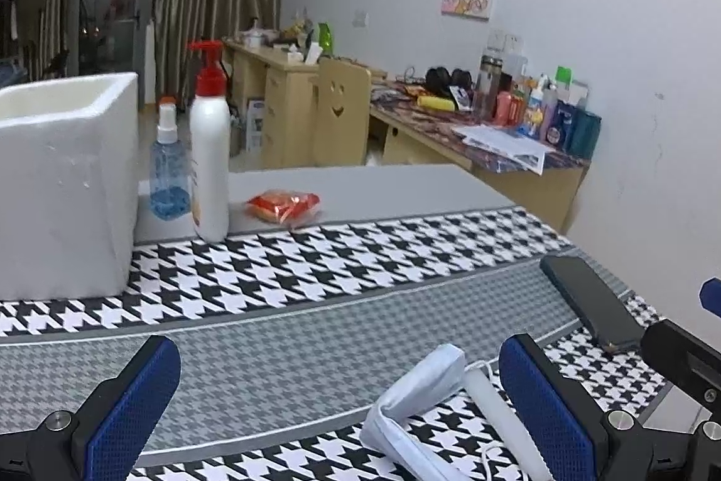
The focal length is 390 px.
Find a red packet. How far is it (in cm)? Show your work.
Pixel: (286, 204)
Edges: (246, 206), (316, 210)
Size in the image = √((316 − 246)² + (210 − 206)²) = 70 px
Physical size ≈ 8.2 cm
Depth = focal length × physical size ÷ size in the image = 390 × 8.2 ÷ 70 = 45.7 cm
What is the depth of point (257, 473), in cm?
18.9
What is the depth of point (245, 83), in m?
2.537
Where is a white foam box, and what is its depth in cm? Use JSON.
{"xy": [41, 189], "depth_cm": 22.2}
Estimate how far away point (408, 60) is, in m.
1.803
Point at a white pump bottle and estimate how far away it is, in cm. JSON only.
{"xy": [209, 158], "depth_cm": 34.4}
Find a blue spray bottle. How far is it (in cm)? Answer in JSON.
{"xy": [168, 177], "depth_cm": 39.8}
